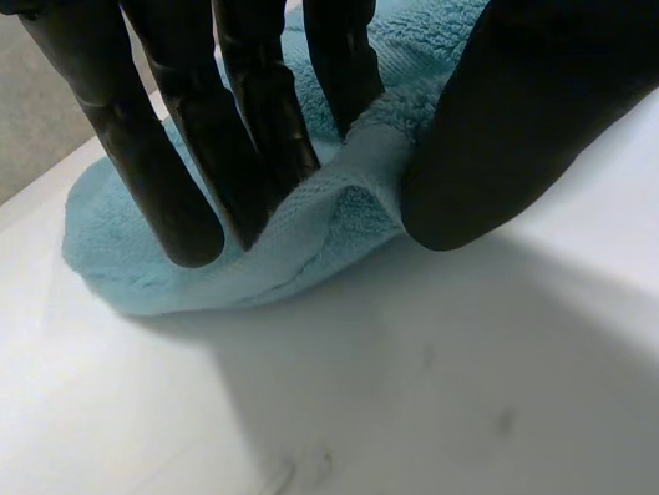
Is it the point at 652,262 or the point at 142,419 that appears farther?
the point at 142,419

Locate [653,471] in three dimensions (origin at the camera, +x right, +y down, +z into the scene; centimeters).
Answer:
(5.5, 3.8, 8.3)

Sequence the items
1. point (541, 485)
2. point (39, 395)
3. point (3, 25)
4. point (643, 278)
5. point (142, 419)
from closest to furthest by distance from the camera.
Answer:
point (541, 485) → point (643, 278) → point (142, 419) → point (39, 395) → point (3, 25)

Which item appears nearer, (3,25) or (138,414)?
(138,414)

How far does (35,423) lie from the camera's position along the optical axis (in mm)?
184

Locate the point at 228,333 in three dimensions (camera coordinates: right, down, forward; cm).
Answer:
(-3.4, 2.9, 16.3)

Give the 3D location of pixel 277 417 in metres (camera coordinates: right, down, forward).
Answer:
(-0.014, 0.044, 0.126)

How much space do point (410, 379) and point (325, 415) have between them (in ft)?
0.075

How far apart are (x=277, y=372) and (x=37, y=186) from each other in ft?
1.734

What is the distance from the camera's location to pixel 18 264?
34.9cm

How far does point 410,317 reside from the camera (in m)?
0.129

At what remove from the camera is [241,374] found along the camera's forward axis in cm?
14.5

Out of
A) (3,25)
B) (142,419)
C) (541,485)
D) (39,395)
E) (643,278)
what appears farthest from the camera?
(3,25)

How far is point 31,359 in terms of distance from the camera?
225 mm

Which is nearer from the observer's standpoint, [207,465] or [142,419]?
[207,465]

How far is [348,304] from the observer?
0.143 metres

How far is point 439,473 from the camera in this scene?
0.097 m

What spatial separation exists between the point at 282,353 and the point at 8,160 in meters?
0.566

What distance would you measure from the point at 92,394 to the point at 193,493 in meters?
0.077

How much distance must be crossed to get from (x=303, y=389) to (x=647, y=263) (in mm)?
88

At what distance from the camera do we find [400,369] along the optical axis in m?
0.118

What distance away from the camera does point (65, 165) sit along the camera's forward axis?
1.819ft

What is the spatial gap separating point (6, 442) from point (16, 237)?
275mm
